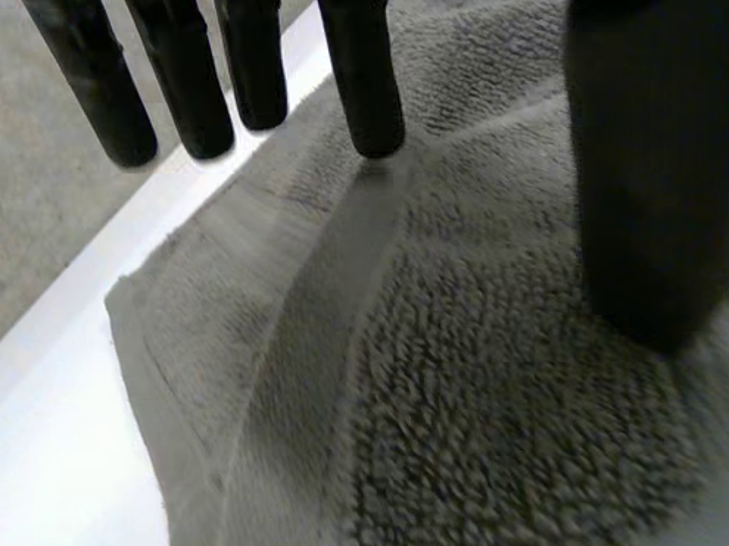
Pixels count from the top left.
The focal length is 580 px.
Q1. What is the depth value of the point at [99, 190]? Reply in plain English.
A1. The camera is 519 mm from the point at [99, 190].

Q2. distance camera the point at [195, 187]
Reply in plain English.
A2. 444 mm, roughly.

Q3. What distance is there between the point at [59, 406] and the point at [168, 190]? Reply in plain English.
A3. Around 219 mm.

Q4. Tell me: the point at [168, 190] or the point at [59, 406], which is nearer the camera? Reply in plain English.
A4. The point at [59, 406] is nearer the lens.

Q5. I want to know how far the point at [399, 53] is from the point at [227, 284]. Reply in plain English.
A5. Best guess: 107 mm.

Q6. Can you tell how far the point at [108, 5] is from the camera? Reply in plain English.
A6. About 503 mm from the camera.

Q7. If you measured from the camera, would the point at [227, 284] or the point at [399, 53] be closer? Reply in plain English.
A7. Should be the point at [399, 53].

